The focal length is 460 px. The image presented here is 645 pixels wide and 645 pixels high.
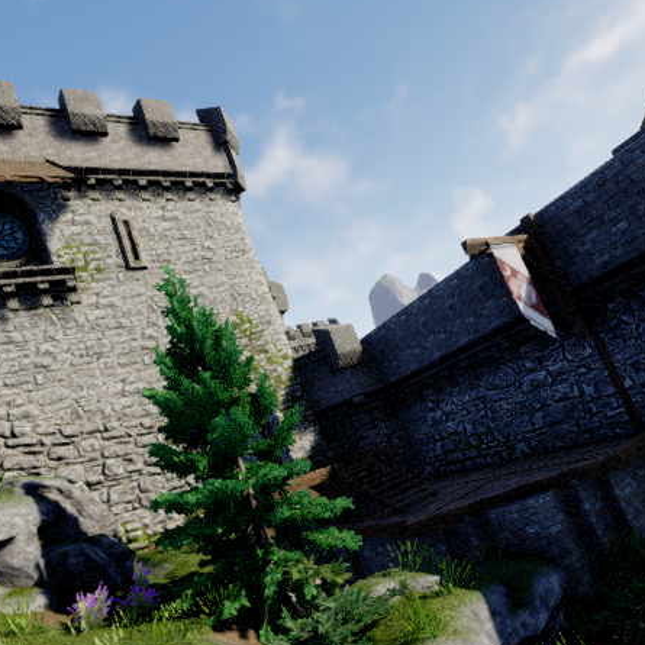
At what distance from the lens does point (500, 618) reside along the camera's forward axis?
7247 millimetres

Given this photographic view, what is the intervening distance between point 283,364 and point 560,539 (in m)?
12.7

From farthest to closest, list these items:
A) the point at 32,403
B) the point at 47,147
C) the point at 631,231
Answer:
1. the point at 47,147
2. the point at 32,403
3. the point at 631,231

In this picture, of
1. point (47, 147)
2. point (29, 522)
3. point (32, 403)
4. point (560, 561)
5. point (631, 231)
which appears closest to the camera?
point (29, 522)

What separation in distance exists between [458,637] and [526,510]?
202 inches

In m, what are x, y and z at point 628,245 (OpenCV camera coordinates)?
(7.98, -1.92, 12.30)

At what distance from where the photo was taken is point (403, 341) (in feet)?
63.9

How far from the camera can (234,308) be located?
20.4 metres

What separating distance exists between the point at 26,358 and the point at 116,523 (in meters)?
7.37

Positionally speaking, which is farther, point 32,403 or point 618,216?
point 32,403

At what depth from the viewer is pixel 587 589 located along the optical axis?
10306mm

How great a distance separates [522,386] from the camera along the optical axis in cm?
1570

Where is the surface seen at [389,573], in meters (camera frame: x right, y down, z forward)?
(1.41, 5.33, 9.23)

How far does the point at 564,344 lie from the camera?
14.4 metres

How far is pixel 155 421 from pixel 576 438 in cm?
1440

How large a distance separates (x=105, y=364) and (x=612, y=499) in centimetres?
1649

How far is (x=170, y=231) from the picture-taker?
20.5 metres

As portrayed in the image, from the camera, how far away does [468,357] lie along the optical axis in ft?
55.6

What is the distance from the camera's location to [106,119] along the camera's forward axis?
20812 mm

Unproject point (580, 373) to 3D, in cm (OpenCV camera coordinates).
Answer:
(793, 163, 1404)

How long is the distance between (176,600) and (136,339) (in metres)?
11.3

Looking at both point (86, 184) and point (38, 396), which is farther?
point (86, 184)

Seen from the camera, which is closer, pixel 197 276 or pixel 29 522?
pixel 29 522
